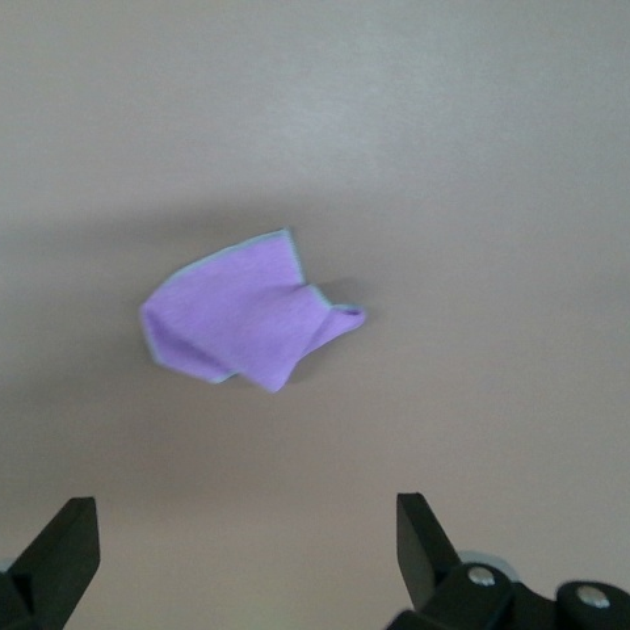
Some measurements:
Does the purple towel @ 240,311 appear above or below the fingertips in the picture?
In the picture, the purple towel @ 240,311 is above the fingertips.
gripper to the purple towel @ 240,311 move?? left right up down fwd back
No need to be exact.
Measured from the fingertips in the gripper frame, the purple towel @ 240,311 lies 2 cm left, 3 cm up and 29 cm forward.
